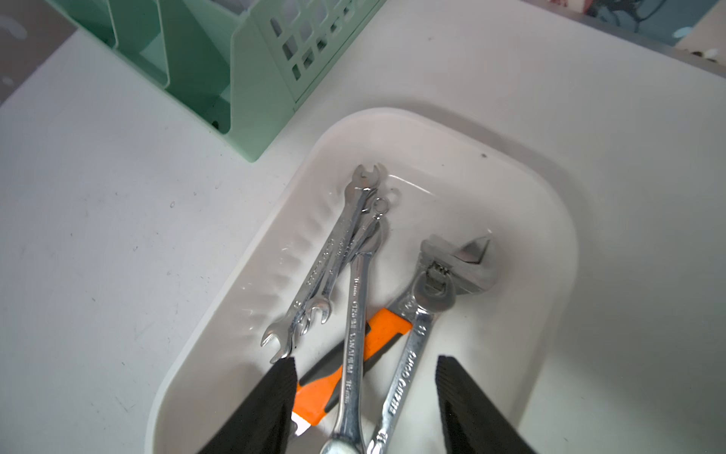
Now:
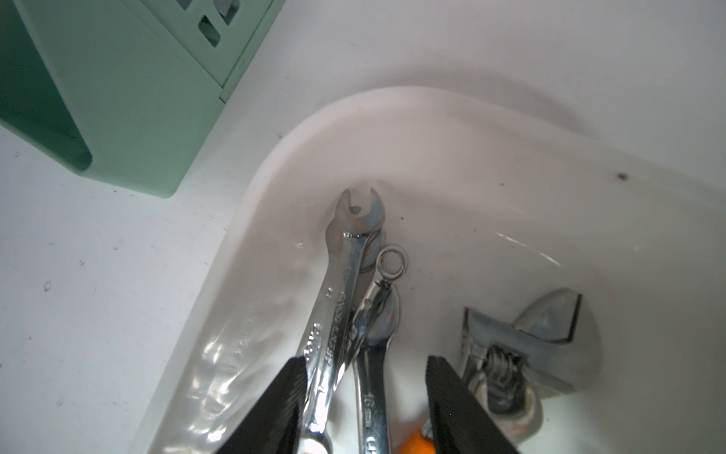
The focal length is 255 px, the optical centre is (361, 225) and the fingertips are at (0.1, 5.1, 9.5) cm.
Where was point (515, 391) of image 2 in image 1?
[445, 289]
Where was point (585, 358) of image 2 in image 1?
[488, 273]
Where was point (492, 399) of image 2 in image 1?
[429, 290]
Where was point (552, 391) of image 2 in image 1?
[465, 290]
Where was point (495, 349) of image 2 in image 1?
[434, 264]
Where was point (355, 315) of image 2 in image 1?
[355, 236]
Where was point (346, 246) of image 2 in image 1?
[356, 195]
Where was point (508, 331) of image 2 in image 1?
[444, 254]
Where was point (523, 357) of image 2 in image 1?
[451, 269]
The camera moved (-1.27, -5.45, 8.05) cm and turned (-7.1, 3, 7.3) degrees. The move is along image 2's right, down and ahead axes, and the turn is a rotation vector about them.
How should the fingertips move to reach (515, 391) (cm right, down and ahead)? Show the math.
Same point in image 1: (445, 289)
Lens distortion: small
Corrected for the turn = (445, 289) rotated by (7.1, -3, -7.3) degrees = (434, 246)
Parallax in y = 246 - 391 = -145 px
Pixels from centre = 246 - 225 = 21 px
Depth = (focal length · move down - pixels from centre · move ahead) / parallax = (255 · (-5.45) - 21 · 8.05) / (-145) = (-1389.75 - 169.05) / (-145) = -1558.8 / (-145) = 10.8 cm
Right of the camera ≈ 6.6 cm
Down from the camera ≈ 6.6 cm
From the fingertips = (right, down, depth) - fingertips = (6.6, 6.6, 10.8) - (0.1, 5.1, 9.5) = (6.5, 1.5, 1.3) cm
If I closed now, would that point be between the fingertips? no
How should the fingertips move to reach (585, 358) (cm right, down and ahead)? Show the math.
Same point in image 1: (488, 273)
Lens distortion: small
Corrected for the turn = (488, 273) rotated by (7.1, -3, -7.3) degrees = (473, 225)
Parallax in y = 225 - 358 = -133 px
Pixels from centre = 225 - 225 = 0 px
Depth = (focal length · move down - pixels from centre · move ahead) / parallax = (255 · (-5.45) - 0 · 8.05) / (-133) = (-1389.75 - 0) / (-133) = -1389.75 / (-133) = 10.4 cm
Right of the camera ≈ 9.2 cm
Down from the camera ≈ 5.1 cm
From the fingertips = (right, down, depth) - fingertips = (9.2, 5.1, 10.4) - (0.1, 5.1, 9.5) = (9.1, 0.0, 0.9) cm
If I closed now, would that point be between the fingertips? no
